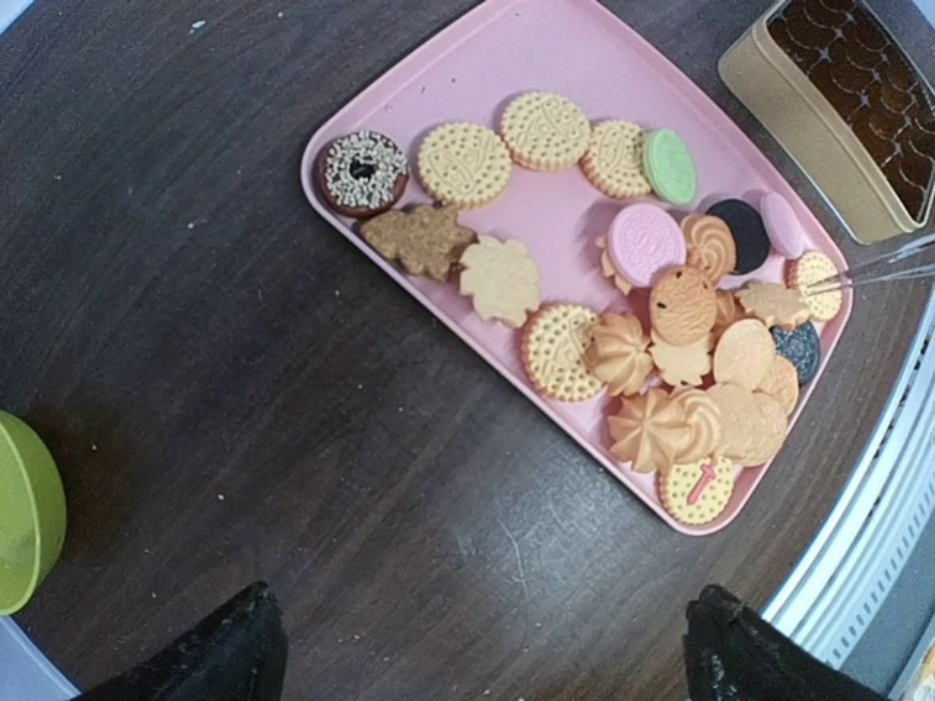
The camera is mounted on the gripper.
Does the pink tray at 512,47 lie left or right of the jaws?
right
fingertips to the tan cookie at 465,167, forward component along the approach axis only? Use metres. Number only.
0.188
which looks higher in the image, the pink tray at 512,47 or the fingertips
the pink tray at 512,47
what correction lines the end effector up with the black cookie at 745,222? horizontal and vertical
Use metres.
0.153 to the right, 0.059 up
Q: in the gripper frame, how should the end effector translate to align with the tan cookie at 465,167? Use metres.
0.011 to the left, 0.081 up
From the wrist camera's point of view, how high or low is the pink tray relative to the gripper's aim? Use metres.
0.155 up
